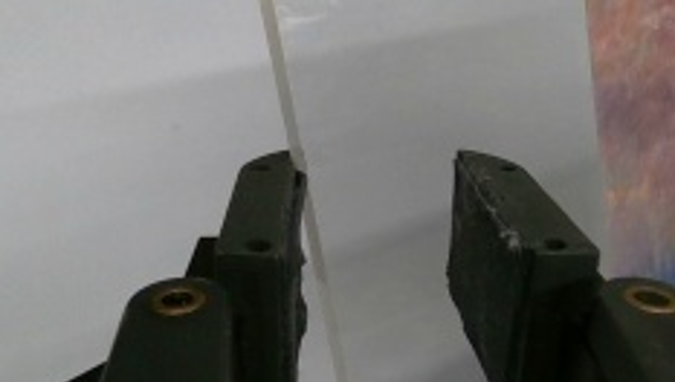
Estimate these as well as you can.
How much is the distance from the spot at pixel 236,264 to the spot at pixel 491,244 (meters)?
Just about 0.036 meters.
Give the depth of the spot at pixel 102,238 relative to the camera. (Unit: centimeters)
I'd say 24.1 centimeters.
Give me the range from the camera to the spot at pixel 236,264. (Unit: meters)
0.080 meters, roughly.
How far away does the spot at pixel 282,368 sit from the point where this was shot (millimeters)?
83 millimeters or so.
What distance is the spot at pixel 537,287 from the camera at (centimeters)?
The camera is 8.0 centimeters from the spot at pixel 537,287.
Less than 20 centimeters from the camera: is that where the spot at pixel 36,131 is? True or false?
false
